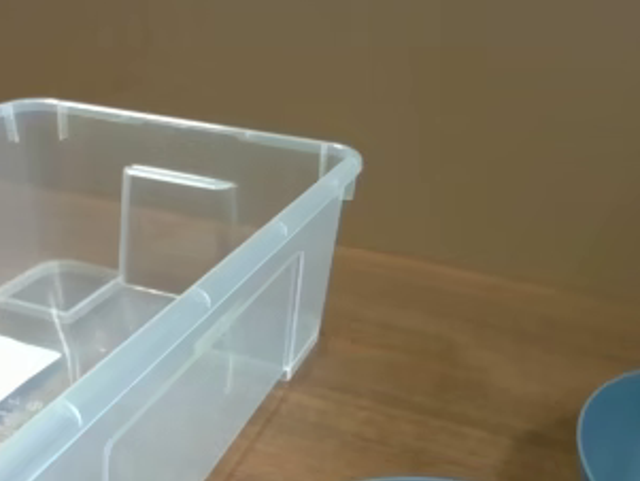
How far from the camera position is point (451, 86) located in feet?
1.881

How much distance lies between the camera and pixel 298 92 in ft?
2.033

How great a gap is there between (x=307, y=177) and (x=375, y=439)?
192 millimetres

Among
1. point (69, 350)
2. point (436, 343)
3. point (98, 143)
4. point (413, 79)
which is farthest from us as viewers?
point (413, 79)

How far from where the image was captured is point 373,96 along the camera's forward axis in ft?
1.966

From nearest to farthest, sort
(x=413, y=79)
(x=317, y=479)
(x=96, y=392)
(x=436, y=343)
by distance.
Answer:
(x=96, y=392)
(x=317, y=479)
(x=436, y=343)
(x=413, y=79)

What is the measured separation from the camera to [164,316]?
25.0 cm

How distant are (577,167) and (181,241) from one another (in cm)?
32.3

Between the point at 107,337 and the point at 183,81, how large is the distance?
0.899 feet

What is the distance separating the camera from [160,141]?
0.528 meters

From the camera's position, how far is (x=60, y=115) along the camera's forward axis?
0.536 metres

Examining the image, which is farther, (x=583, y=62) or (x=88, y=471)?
(x=583, y=62)

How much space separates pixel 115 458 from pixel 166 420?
0.121 feet

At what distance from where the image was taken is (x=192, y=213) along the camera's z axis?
51.7 cm

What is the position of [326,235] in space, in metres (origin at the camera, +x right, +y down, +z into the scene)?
(0.004, -0.003, 0.416)

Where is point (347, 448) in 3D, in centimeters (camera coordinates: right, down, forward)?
(1.6, 11.9, 38.9)

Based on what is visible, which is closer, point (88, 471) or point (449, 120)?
point (88, 471)

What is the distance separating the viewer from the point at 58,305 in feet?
1.695

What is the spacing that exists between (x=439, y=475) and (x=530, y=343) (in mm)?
174

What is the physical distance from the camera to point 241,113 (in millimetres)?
646

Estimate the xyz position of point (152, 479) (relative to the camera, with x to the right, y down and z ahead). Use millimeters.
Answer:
(-69, 99, 282)

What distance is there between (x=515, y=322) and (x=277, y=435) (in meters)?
0.236

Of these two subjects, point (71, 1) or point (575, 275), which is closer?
point (575, 275)
